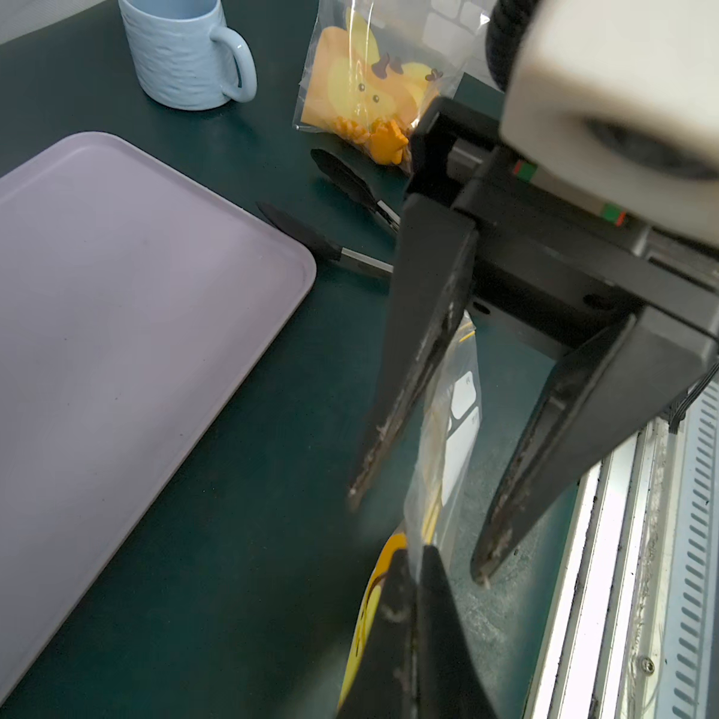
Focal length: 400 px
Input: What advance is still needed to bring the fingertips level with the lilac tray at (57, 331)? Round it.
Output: About 22 centimetres.
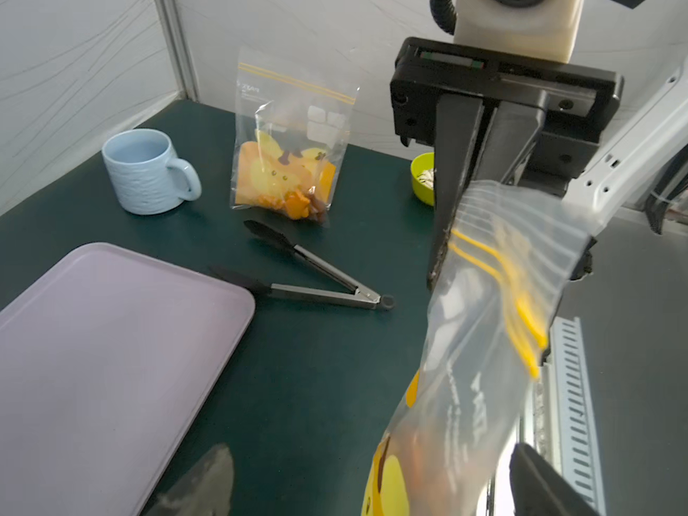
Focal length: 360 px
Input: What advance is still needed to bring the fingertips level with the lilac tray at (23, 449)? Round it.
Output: About 16 centimetres.
